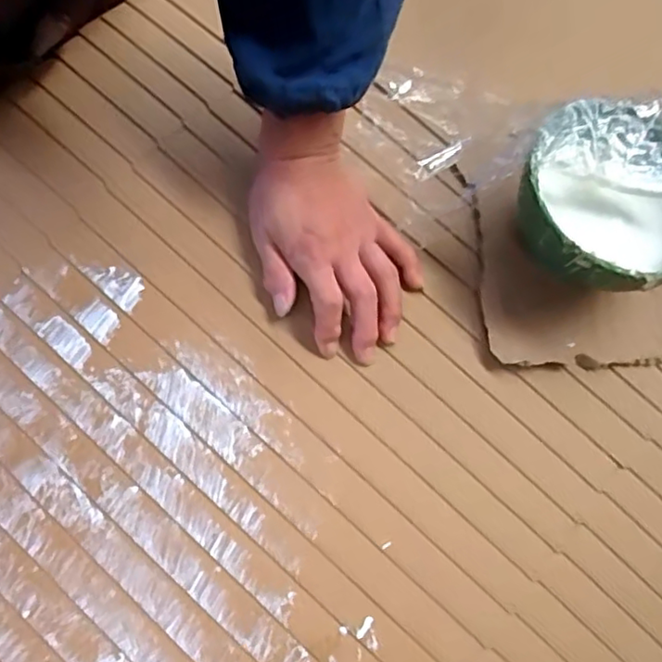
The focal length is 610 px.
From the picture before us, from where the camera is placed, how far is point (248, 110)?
518 mm

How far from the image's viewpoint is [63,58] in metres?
0.52

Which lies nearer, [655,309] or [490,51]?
[655,309]

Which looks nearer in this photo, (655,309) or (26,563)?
(26,563)

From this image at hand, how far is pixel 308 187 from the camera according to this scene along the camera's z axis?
444mm

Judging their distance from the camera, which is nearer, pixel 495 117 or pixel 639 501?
pixel 639 501

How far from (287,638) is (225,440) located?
135 mm

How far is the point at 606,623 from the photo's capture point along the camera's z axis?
1.342ft

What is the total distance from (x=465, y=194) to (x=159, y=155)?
0.24 meters

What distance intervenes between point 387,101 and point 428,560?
0.36 meters

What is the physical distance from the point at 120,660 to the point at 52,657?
0.140 feet

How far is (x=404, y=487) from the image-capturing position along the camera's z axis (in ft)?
1.37

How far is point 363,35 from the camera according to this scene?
1.329ft

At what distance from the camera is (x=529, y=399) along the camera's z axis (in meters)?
0.45

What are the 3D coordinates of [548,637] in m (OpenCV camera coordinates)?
(0.143, 0.203, 0.399)

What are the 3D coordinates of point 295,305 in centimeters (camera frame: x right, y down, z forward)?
(-2.7, -1.7, 44.3)

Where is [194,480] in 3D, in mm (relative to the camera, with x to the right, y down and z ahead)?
(-93, 101, 397)

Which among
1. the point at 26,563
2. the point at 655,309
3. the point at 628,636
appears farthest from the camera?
the point at 655,309

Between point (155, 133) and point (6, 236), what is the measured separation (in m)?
0.14

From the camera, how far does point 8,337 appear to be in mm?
418

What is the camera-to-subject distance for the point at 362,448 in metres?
0.42

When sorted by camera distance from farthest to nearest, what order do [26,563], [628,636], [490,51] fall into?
1. [490,51]
2. [628,636]
3. [26,563]

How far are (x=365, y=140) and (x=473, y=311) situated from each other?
0.535ft
